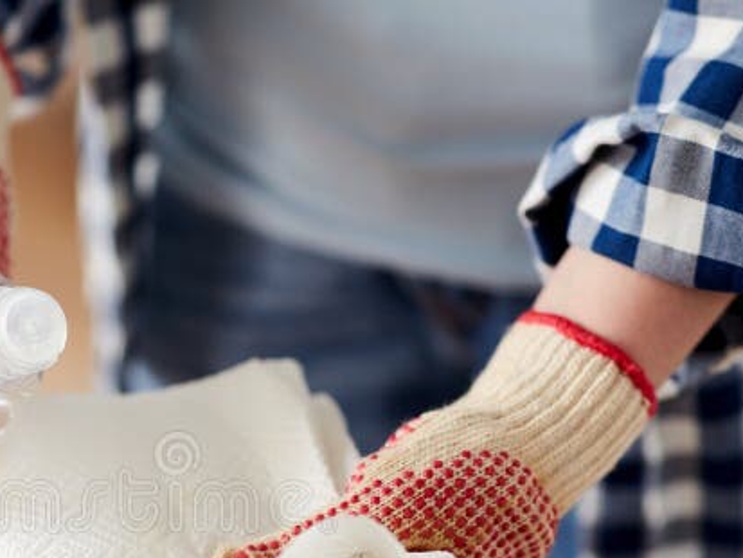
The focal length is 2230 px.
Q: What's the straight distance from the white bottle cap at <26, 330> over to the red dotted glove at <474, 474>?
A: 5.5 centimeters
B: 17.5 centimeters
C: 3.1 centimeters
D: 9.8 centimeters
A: B: 17.5 centimeters
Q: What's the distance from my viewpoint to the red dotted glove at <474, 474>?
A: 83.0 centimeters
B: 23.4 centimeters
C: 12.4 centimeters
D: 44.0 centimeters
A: A: 83.0 centimeters
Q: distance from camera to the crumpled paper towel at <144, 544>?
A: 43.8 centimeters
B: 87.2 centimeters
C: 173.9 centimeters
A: B: 87.2 centimeters
